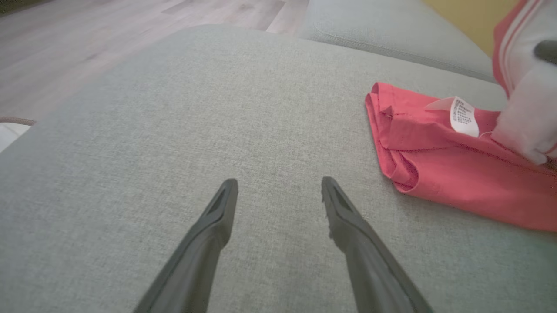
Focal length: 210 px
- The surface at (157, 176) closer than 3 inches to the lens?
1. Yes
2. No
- 2. No
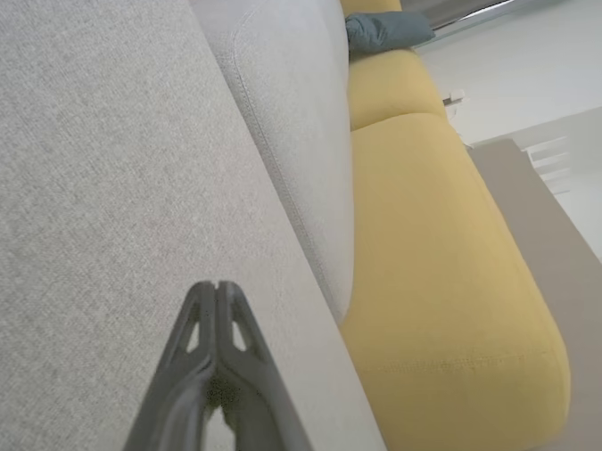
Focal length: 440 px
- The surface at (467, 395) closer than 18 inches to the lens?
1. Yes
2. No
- 2. No
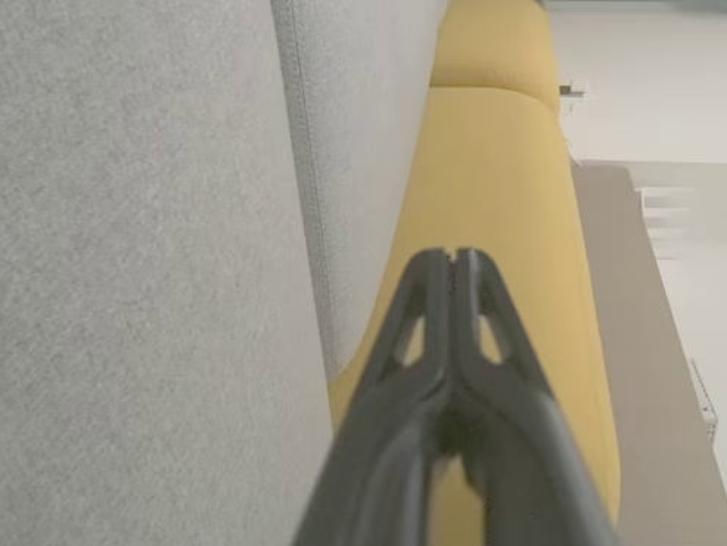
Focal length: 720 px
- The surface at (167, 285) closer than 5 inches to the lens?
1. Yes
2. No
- 2. No
